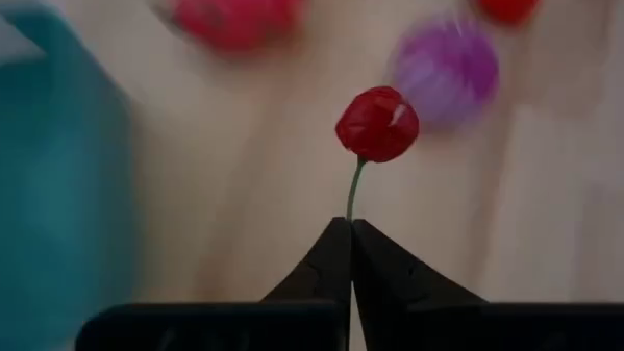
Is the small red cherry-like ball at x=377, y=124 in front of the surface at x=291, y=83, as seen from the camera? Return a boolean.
true
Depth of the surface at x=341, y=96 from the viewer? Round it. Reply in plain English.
Depth: 20 centimeters.
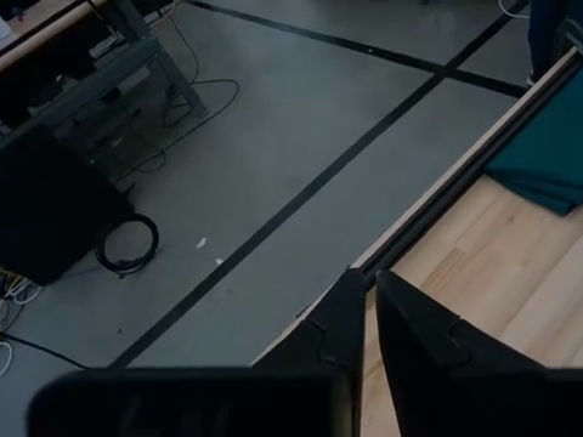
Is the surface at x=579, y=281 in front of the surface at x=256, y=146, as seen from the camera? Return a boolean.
true
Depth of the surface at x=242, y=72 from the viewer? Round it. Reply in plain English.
Depth: 304 centimeters.
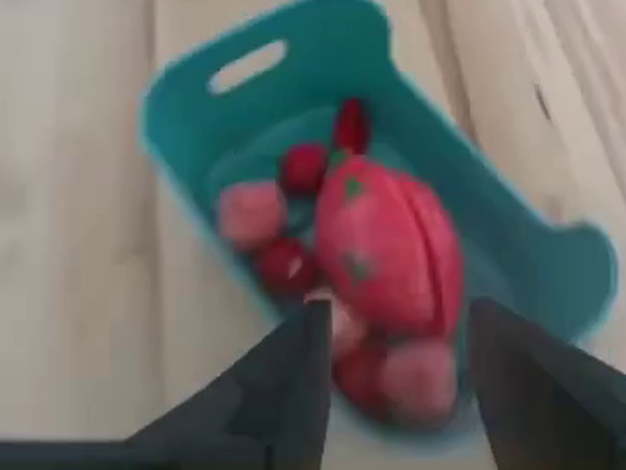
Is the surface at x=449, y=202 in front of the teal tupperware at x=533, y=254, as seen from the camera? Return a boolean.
false
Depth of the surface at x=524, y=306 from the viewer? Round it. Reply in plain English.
Depth: 21 centimeters.
